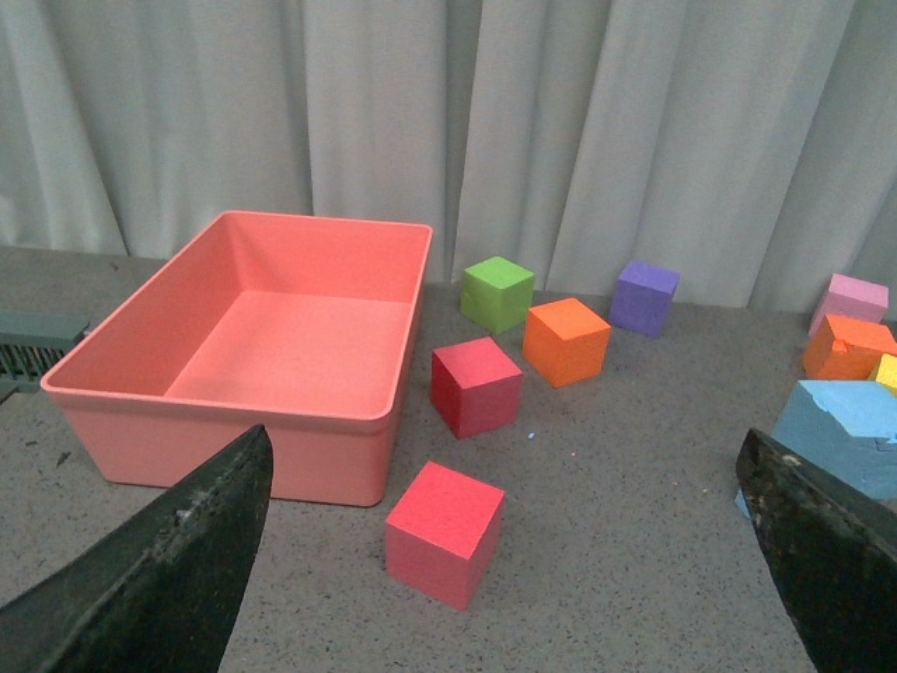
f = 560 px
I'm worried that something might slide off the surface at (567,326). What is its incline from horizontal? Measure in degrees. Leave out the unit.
1
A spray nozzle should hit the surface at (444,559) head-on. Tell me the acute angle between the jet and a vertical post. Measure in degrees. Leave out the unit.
89
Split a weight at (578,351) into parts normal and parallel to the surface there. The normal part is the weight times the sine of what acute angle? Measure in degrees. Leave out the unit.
1
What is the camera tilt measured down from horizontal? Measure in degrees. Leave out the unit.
33
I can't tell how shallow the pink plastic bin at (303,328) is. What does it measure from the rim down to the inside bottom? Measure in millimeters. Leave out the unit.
101
